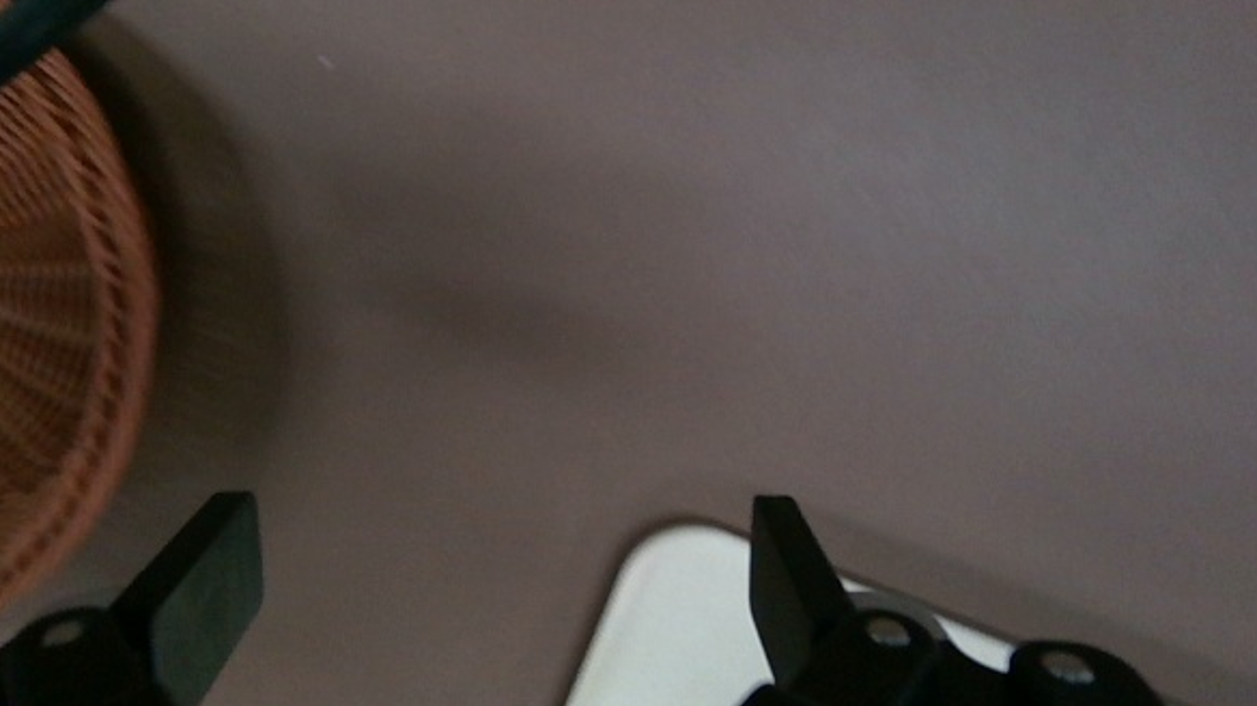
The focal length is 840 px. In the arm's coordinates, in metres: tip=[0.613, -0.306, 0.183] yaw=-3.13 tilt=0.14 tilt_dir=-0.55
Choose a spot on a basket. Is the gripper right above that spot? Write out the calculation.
Basket: at (29, 356)
Spot straight below the gripper: (593, 322)
Gap right in the image: about -0.240 m
Gap up in the image: about -0.012 m
Image right, in the arm's axes = (cos(yaw), sin(yaw)) = (cos(-3.13), sin(-3.13)) = (-1.000, -0.012)
Image up, in the arm's axes = (-sin(yaw), cos(yaw)) = (0.012, -1.000)
Move = gap right * image right + gap up * image up = -0.240 * (-1.000, -0.012) + (-0.012) * (0.012, -1.000) = (0.240, 0.015) m
New position = tip + move = (0.613, -0.306) + (0.240, 0.015) = (0.853, -0.291) m
Length of the move = sqrt(0.240^2 + 0.015^2) = 0.240 m
Lined up (within 0.02 m)? 0.240 >= 0.02, so no
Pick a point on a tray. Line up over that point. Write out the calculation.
Tray: at (636, 657)
Spot straight below the gripper: (593, 322)
Gap right in the image: about 0.016 m
Gap up in the image: about -0.144 m
Image right, in the arm's axes = (cos(yaw), sin(yaw)) = (cos(-3.13), sin(-3.13)) = (-1.000, -0.012)
Image up, in the arm's axes = (-sin(yaw), cos(yaw)) = (0.012, -1.000)
Move = gap right * image right + gap up * image up = 0.016 * (-1.000, -0.012) + (-0.144) * (0.012, -1.000) = (-0.018, 0.144) m
New position = tip + move = (0.613, -0.306) + (-0.018, 0.144) = (0.595, -0.162) m
Length of the move = sqrt((-0.018)^2 + 0.144^2) = 0.145 m
Already lined up (within 0.02 m)? 0.145 >= 0.02, so no
